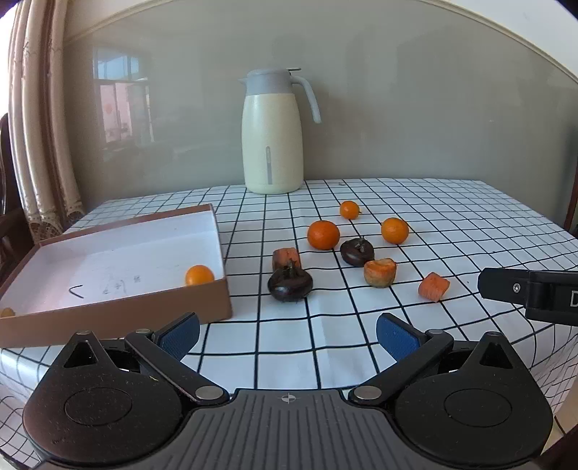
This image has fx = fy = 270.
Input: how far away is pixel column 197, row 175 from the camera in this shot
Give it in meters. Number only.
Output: 0.648
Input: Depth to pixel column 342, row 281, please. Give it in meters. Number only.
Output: 0.293
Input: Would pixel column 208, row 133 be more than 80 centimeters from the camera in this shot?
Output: No
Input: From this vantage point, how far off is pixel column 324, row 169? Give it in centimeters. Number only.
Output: 65.8
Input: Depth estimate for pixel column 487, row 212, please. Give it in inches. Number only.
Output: 17.9
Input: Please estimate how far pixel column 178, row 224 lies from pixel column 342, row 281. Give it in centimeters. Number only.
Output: 25.8
